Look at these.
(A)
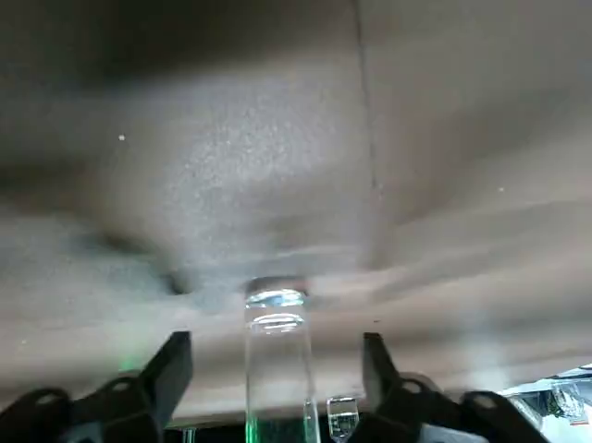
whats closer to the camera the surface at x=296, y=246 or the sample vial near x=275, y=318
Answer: The surface at x=296, y=246
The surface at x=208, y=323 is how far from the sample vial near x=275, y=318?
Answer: 4.9 cm
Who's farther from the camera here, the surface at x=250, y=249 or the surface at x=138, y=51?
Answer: The surface at x=250, y=249
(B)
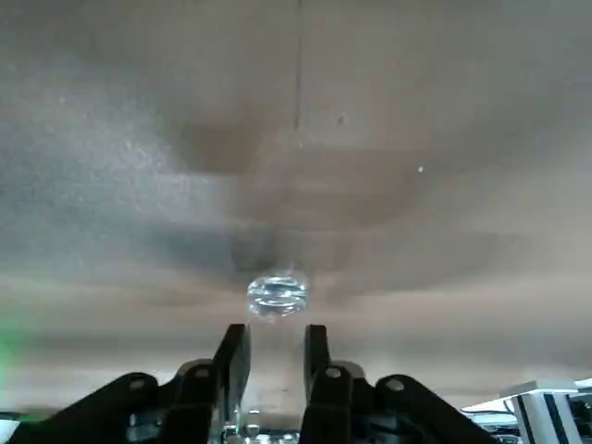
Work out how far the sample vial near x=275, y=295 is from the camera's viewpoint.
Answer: 16.3 cm
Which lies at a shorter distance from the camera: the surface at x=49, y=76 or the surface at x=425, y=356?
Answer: The surface at x=49, y=76
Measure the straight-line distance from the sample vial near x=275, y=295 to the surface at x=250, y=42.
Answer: 11.6 cm
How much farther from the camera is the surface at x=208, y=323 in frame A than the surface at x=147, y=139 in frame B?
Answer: 9.1 cm
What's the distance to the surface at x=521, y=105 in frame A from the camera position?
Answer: 7.1 cm
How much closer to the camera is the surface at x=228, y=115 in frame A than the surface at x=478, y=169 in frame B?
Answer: 3.0 cm
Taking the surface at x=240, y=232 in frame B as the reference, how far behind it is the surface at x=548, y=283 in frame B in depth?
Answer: 3.7 cm
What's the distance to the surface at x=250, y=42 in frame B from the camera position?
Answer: 6.7 cm
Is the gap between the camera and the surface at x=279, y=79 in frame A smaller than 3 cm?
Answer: No
